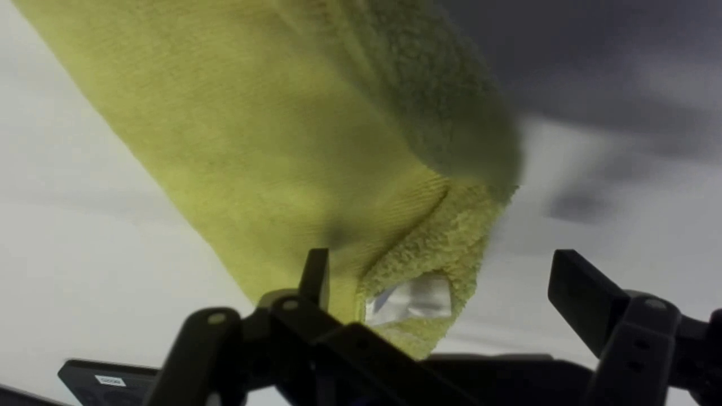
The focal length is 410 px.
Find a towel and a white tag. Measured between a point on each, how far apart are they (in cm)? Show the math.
Towel: at (237, 141), depth ≈ 15.5 cm
White tag: at (414, 299), depth ≈ 17.3 cm
Offset across the image ≈ 9.3 cm
Depth offset = 17.3 − 15.5 = 1.8 cm
Distance = √(offset across the image² + depth offset²) = √(9.3² + 1.8²) = 9.5 cm
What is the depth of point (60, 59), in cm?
13.8
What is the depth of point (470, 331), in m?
0.245
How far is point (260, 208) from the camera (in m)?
0.173
